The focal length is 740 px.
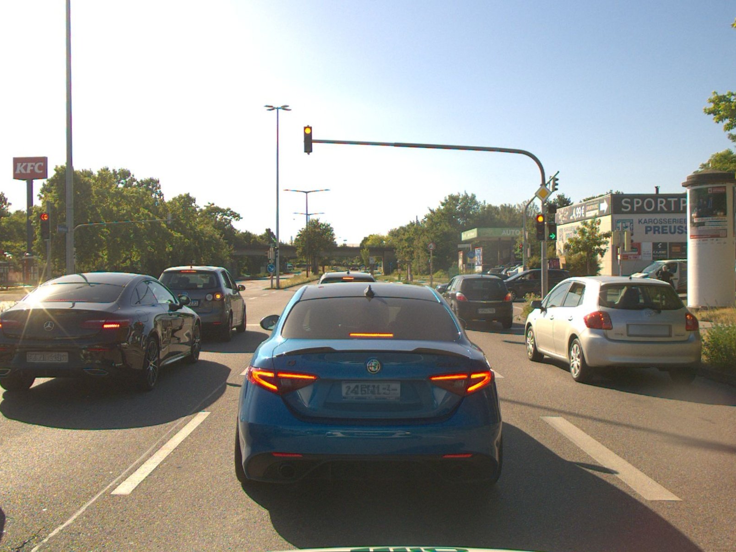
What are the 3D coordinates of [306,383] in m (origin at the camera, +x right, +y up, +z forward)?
(-0.38, -0.64, 4.64)

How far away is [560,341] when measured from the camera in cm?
1187

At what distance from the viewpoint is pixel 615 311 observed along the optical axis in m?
10.3

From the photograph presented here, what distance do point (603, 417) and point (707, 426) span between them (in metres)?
1.02

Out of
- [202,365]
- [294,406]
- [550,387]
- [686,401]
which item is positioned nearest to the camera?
[294,406]

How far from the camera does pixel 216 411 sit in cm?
819

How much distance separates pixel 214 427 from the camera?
7275 mm

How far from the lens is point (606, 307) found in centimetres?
1044

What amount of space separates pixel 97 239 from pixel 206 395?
65803 mm

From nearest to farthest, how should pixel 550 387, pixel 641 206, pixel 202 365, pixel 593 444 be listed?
pixel 593 444 < pixel 550 387 < pixel 202 365 < pixel 641 206

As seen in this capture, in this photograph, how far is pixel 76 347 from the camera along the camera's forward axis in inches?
335

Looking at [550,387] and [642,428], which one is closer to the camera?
[642,428]

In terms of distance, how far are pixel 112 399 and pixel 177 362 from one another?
3.70 m

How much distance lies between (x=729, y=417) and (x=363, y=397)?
18.2 feet

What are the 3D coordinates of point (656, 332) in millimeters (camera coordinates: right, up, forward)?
(3980, -743, 10240)

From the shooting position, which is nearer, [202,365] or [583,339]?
[583,339]

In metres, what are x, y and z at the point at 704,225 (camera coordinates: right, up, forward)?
(10.22, 1.46, 22.51)

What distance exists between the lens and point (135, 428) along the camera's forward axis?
7.15 meters

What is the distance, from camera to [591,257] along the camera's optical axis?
180ft

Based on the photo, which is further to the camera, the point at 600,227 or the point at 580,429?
the point at 600,227

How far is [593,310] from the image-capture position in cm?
1028

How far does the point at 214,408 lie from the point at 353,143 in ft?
56.9

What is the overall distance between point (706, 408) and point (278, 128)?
5534 centimetres
